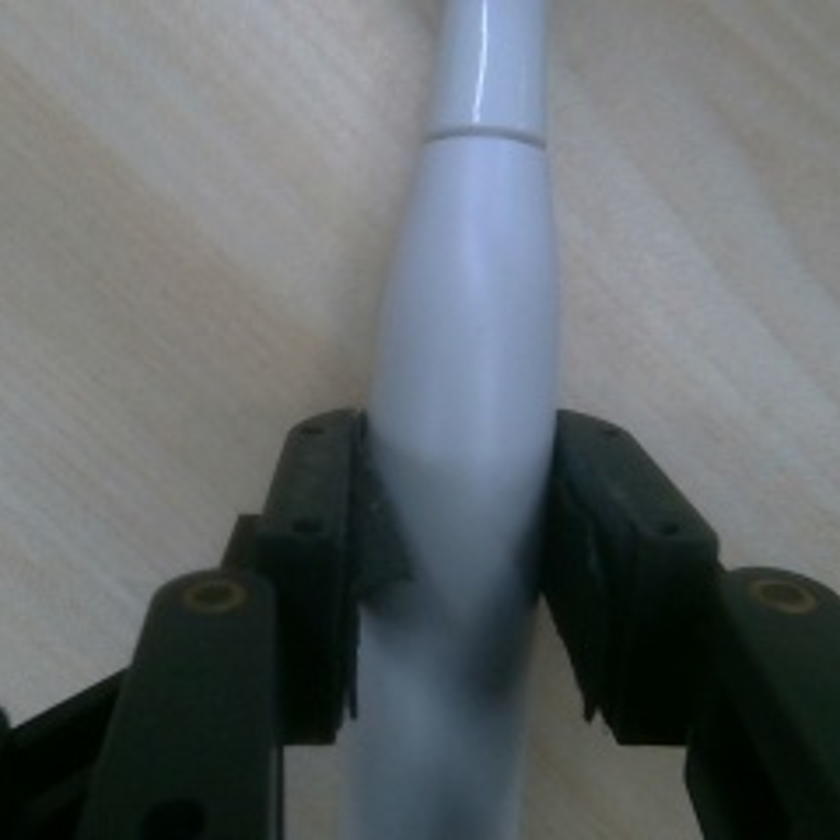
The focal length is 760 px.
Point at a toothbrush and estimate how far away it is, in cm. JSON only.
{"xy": [460, 411], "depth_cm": 8.5}
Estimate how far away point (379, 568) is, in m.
0.09
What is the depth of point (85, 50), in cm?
11.4
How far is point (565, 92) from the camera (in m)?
0.11
